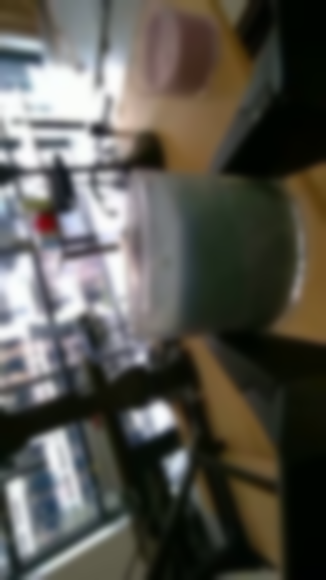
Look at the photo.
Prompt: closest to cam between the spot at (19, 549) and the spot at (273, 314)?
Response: the spot at (273, 314)

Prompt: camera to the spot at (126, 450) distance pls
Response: 92.8 centimetres

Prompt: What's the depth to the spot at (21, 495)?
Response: 291.7 centimetres

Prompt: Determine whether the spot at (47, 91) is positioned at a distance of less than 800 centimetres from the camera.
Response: yes

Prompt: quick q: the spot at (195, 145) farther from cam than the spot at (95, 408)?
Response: no

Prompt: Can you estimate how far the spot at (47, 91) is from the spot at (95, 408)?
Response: 517.7 centimetres

